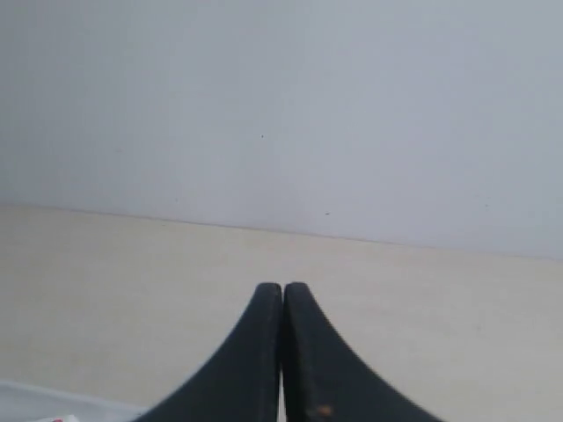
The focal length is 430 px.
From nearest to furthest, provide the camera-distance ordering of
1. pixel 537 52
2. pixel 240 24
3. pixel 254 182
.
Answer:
pixel 537 52, pixel 240 24, pixel 254 182

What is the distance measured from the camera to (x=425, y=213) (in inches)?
22.77

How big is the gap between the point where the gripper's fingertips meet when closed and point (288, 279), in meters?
0.464

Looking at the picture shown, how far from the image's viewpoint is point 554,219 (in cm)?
53.2

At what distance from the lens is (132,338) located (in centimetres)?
51.2

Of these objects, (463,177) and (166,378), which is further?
(463,177)

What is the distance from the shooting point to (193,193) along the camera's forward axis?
0.669 metres

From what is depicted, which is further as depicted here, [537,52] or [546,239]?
[546,239]

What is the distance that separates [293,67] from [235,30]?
0.080m

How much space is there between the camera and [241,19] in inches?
19.67

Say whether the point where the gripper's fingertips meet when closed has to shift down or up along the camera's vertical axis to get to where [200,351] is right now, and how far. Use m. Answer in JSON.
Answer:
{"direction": "down", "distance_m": 0.143}

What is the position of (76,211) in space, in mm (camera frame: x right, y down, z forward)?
(-357, 31, 763)

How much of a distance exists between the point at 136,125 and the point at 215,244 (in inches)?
8.17

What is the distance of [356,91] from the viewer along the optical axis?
51.0 cm

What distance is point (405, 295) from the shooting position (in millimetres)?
535

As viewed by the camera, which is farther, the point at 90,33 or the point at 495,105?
the point at 90,33

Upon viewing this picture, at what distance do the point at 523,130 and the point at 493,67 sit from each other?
8.4 cm

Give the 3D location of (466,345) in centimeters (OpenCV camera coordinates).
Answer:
(19.9, 16.3, 46.8)

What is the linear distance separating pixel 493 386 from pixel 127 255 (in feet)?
1.629

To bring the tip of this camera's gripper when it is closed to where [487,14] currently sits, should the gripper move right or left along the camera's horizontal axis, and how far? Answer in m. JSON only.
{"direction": "right", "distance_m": 0.197}

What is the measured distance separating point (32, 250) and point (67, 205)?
111 mm

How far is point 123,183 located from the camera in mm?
695

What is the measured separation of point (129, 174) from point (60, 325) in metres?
0.243

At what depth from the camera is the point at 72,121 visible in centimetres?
65.4

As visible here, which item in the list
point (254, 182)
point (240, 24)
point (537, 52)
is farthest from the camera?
point (254, 182)

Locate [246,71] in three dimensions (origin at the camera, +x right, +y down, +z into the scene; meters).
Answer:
(-0.041, -0.150, 0.533)

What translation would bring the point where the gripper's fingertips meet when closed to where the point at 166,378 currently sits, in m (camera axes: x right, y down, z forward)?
(-0.122, 0.162, 0.342)
